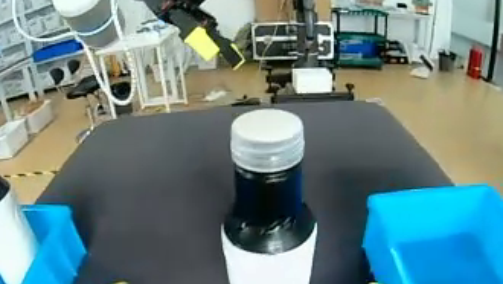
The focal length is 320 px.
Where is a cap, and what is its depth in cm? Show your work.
Pixel: (265, 136)
Opposite edges: (230, 140), (304, 140)
Apparent size = 304 − 230 = 74 px
Actual size ≈ 3.8 cm
Depth = focal length × actual size / apparent size = 320 × 3.8 / 74 = 16.4 cm
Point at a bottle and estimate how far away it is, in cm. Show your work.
Pixel: (269, 225)
Opposite edges: (223, 228), (316, 228)
Apparent size = 316 − 223 = 93 px
Actual size ≈ 5.8 cm
Depth = focal length × actual size / apparent size = 320 × 5.8 / 93 = 20.0 cm
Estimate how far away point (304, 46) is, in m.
2.485
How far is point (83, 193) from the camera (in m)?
0.470
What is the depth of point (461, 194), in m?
0.320
